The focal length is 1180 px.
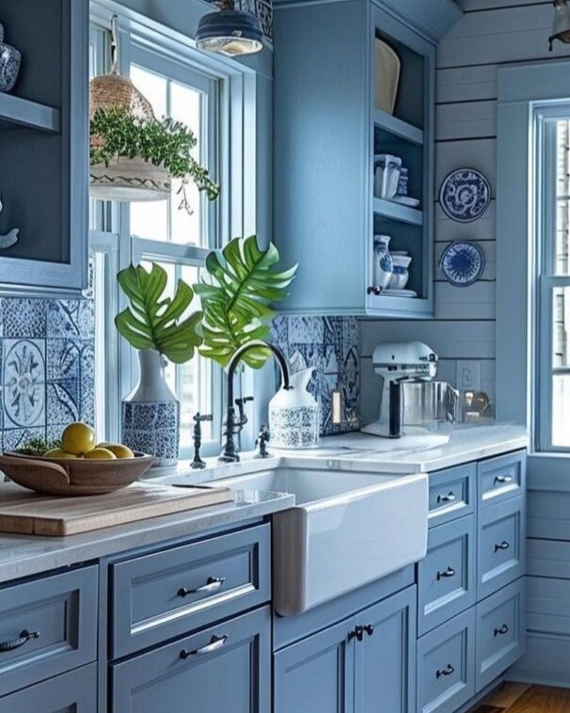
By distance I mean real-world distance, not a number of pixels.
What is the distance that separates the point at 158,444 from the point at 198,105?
1298 mm

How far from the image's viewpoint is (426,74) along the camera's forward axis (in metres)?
4.46

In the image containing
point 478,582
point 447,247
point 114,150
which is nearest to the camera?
point 114,150

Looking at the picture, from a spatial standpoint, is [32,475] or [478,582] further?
[478,582]

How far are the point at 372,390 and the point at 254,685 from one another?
227cm

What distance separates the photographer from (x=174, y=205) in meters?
3.63

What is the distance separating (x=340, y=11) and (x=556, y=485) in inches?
73.5

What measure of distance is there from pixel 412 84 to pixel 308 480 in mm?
1787

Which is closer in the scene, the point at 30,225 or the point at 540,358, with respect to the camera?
the point at 30,225

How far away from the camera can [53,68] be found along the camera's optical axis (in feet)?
8.27

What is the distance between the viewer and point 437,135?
180 inches

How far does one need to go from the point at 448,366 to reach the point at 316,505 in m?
2.02

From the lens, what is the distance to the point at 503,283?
175 inches

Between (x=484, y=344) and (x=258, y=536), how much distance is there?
2202 millimetres

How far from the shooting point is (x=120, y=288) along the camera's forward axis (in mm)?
3233

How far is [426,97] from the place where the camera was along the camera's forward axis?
14.7 ft

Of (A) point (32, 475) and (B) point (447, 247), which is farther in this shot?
(B) point (447, 247)

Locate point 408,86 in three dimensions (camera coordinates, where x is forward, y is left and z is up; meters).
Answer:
(4.49, -0.47, 1.03)

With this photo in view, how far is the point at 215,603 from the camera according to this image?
2367 mm

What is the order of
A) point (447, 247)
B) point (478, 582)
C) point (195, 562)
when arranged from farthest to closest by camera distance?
point (447, 247) > point (478, 582) > point (195, 562)

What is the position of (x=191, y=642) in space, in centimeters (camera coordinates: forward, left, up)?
(228, 18, -55)

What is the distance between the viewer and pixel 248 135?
391 centimetres

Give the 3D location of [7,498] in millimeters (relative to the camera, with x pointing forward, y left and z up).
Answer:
(2377, 553, -283)
